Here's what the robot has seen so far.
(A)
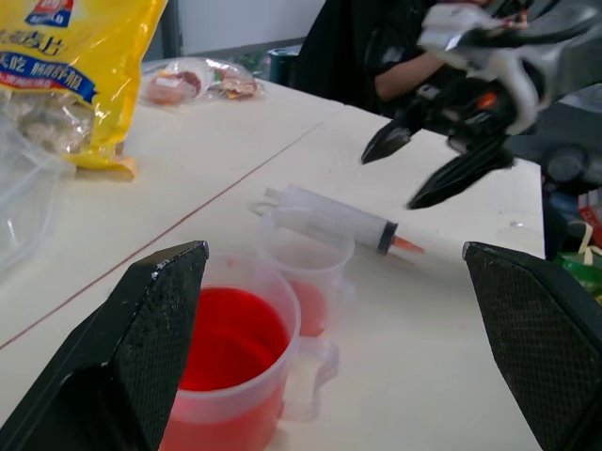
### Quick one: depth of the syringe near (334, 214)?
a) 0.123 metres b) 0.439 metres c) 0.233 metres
b) 0.439 metres

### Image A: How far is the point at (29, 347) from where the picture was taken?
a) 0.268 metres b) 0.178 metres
a) 0.268 metres

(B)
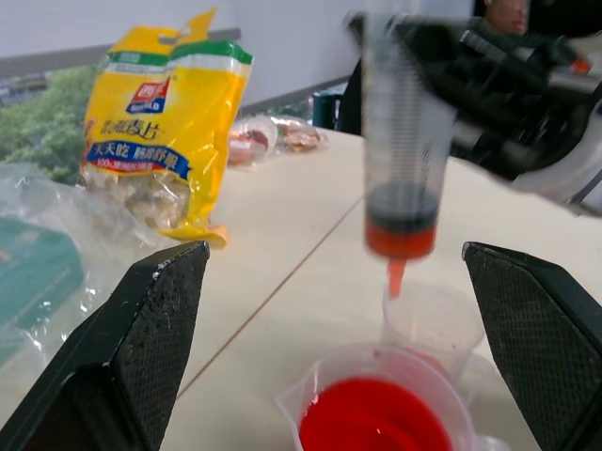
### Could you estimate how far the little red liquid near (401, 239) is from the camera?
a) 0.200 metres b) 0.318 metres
a) 0.200 metres

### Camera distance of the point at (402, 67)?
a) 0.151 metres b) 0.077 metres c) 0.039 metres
a) 0.151 metres

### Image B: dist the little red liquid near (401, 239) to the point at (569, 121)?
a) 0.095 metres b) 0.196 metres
a) 0.095 metres

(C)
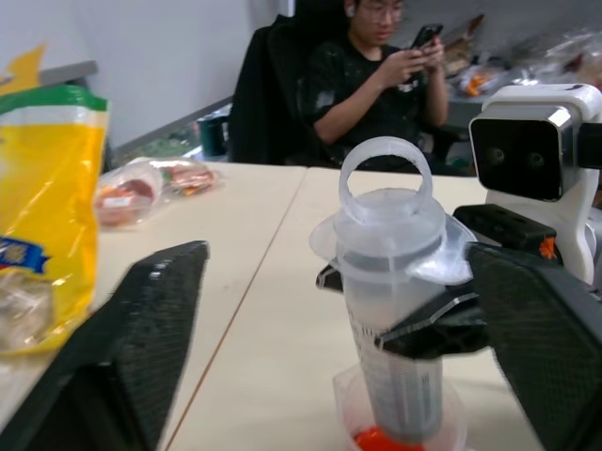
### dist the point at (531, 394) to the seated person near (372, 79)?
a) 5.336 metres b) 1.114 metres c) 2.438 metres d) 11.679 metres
b) 1.114 metres

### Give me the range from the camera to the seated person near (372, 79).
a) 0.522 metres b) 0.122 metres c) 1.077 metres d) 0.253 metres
c) 1.077 metres

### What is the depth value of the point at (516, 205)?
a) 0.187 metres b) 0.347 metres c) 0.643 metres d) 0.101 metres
a) 0.187 metres

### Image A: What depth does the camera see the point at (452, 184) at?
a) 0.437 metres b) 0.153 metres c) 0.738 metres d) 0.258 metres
d) 0.258 metres

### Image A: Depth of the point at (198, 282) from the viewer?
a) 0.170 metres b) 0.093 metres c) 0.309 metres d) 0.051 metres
b) 0.093 metres

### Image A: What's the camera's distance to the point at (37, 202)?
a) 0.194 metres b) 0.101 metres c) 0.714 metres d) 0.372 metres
d) 0.372 metres

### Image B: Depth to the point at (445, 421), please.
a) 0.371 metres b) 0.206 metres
b) 0.206 metres

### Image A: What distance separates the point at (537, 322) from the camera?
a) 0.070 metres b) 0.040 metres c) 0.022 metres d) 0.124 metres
a) 0.070 metres

